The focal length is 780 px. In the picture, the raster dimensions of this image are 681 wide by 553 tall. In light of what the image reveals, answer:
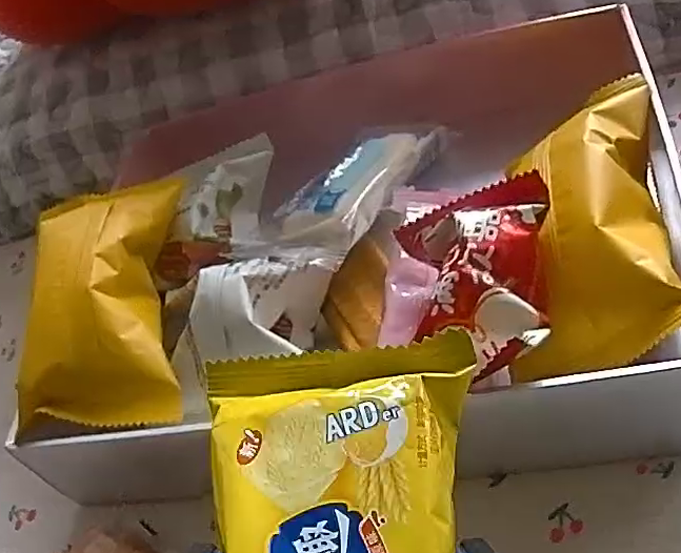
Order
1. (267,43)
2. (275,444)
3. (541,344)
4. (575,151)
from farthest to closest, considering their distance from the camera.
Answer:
(267,43) > (575,151) > (541,344) > (275,444)

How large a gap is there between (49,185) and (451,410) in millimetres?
352

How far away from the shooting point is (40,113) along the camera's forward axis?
16.63 inches

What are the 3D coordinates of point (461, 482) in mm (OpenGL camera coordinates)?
(37, -62, -232)

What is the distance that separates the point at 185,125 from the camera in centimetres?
37.6

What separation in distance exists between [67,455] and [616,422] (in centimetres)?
18.1

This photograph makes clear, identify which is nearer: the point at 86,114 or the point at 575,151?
the point at 575,151

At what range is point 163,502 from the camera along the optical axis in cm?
27.5

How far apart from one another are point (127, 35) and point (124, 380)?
0.789 ft

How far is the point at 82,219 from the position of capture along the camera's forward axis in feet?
0.965

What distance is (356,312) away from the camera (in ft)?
0.861

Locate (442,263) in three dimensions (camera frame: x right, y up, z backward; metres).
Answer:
(0.030, 0.004, -0.233)

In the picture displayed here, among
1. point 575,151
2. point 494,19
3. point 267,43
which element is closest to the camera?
point 575,151

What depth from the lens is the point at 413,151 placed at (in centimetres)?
31.7

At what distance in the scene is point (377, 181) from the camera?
29.4 cm

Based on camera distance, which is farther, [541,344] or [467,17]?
[467,17]

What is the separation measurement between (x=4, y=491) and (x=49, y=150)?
19.5 cm

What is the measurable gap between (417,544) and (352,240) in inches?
6.40

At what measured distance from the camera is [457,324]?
21.0 cm

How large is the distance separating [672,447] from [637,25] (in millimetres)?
206

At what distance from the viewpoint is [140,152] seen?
376mm

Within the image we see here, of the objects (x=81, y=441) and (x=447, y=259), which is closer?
(x=447, y=259)

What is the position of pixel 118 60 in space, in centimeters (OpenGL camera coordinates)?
(-12.2, 12.2, -41.4)
